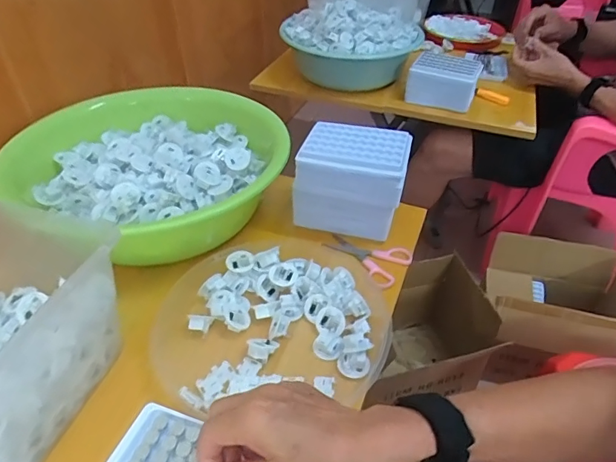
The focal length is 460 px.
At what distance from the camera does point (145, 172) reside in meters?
0.58

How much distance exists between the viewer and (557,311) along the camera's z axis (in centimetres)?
82.8

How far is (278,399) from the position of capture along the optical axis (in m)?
0.29

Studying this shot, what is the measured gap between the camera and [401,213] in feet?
2.24

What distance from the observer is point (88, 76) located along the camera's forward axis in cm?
87.0

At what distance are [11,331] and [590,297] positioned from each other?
1068mm

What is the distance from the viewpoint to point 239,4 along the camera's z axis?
1211 mm

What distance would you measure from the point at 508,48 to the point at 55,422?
1.19m

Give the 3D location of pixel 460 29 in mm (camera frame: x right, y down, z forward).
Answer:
(398, -522, 1166)

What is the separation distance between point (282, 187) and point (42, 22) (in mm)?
499

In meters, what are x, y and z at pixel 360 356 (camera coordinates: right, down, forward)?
(0.053, 0.124, 0.451)

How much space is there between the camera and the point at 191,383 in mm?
468

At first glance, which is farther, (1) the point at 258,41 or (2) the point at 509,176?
(1) the point at 258,41

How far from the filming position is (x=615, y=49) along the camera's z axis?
1.14m

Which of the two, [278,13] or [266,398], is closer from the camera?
[266,398]

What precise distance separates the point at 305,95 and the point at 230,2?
46.5cm

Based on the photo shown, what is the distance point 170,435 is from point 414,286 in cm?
73.2

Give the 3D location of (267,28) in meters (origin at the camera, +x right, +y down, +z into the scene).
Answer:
(-0.112, -0.573, 1.306)

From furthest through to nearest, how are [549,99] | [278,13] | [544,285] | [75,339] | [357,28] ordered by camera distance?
[278,13] → [544,285] → [549,99] → [357,28] → [75,339]

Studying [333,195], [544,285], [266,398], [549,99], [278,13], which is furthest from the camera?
[278,13]

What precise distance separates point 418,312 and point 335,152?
0.61 meters

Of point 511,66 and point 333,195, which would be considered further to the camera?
point 511,66

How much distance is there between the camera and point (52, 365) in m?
0.39
